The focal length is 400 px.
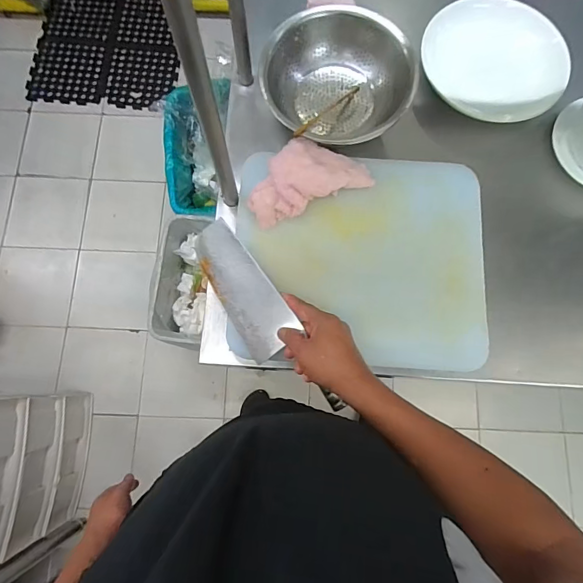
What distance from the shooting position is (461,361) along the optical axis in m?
0.599

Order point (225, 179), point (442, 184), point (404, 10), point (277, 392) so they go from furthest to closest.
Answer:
point (277, 392)
point (404, 10)
point (442, 184)
point (225, 179)

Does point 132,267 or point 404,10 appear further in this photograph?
point 132,267

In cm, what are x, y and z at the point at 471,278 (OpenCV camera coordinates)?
(27.9, -2.1, 61.8)

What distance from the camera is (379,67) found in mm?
648

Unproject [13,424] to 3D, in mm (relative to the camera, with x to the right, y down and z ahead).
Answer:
(-694, 331, 992)

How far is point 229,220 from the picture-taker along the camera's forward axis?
687mm

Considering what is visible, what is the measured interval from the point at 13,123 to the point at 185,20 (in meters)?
1.675

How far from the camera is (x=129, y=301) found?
150.5 centimetres

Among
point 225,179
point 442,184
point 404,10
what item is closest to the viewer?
point 225,179

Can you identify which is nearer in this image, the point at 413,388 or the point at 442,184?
the point at 442,184

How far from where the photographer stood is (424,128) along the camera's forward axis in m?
0.728

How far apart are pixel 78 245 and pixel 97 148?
0.401 m

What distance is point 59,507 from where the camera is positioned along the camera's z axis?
46.88 inches

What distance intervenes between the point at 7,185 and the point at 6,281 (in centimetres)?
39.8

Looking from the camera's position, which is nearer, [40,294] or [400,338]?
[400,338]

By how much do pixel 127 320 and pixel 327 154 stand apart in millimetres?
1146

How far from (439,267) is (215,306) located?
0.360m

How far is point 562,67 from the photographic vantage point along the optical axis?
67.9cm

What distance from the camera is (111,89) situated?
1.678 meters

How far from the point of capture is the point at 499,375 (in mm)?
628

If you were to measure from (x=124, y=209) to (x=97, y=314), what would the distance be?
417 mm

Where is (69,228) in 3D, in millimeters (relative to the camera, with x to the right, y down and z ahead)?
(-856, -244, 1532)
